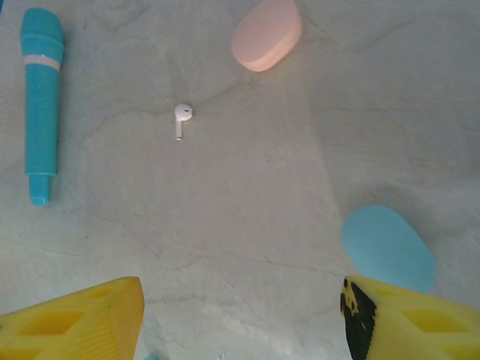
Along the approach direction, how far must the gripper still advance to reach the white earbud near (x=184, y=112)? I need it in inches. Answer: Around 8.1 inches
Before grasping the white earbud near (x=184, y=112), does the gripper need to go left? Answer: Yes
